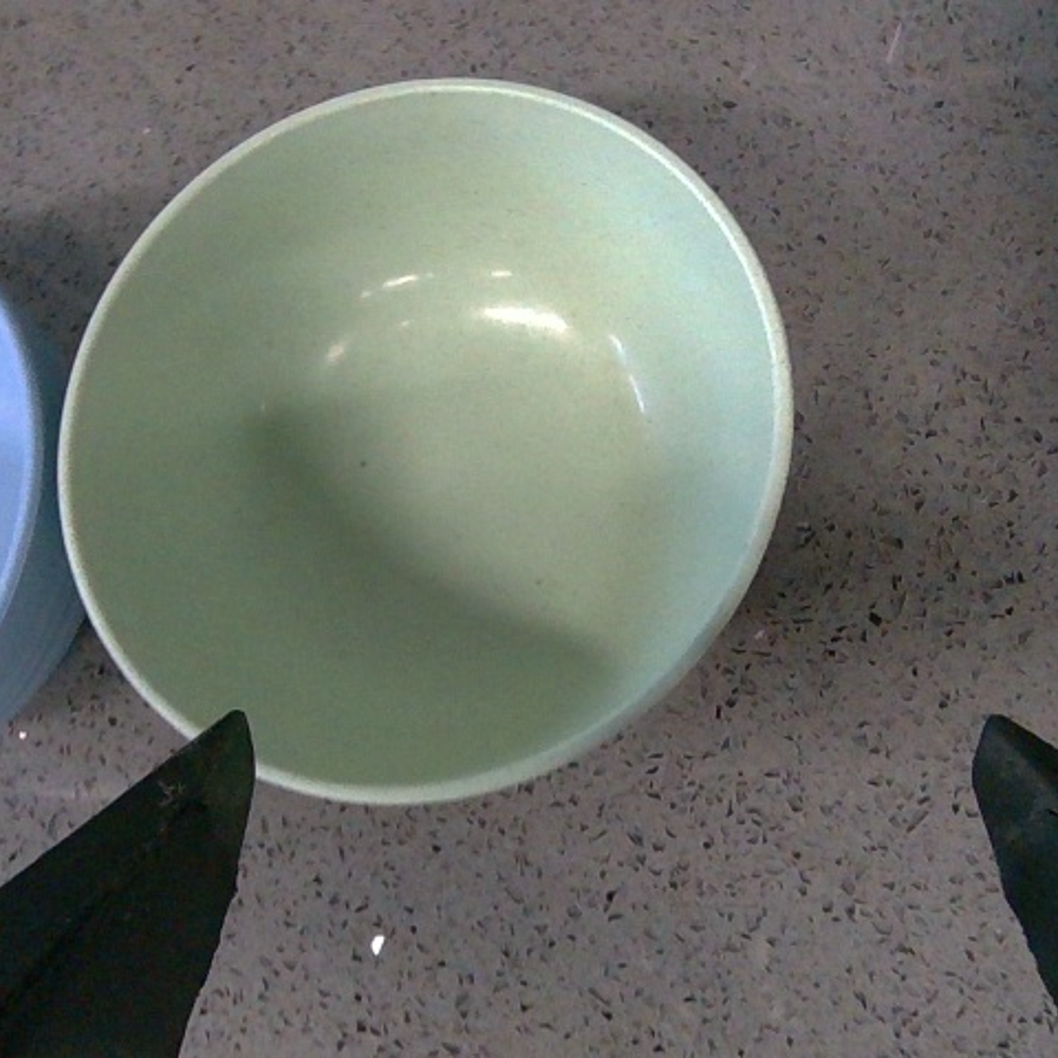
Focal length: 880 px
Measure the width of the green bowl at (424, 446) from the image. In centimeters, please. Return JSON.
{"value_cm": 13.0}

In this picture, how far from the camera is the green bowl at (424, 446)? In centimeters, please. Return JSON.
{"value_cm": 20.8}

